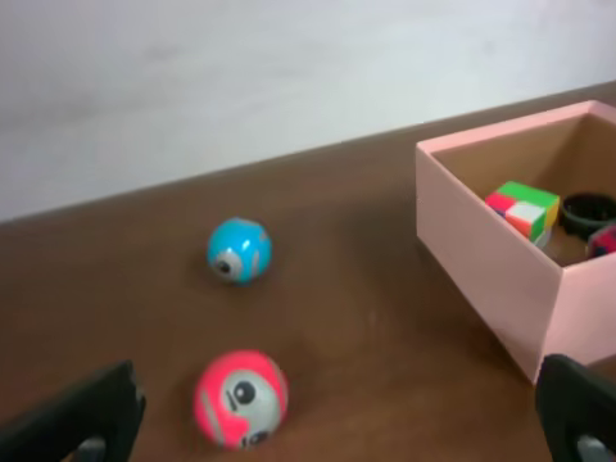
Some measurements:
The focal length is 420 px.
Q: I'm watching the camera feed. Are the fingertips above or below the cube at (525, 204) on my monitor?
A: below
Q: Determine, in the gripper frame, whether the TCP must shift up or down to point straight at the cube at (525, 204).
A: down
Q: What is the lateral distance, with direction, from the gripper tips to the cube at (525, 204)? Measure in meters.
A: 0.160 meters to the right
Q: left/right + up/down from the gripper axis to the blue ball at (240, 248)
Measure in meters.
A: 0.092 meters to the left; 0.105 meters down
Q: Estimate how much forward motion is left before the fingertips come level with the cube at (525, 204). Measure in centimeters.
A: 26.7 centimeters
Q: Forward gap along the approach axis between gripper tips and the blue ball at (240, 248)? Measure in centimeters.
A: 25.7 centimeters
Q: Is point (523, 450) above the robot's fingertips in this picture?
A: no
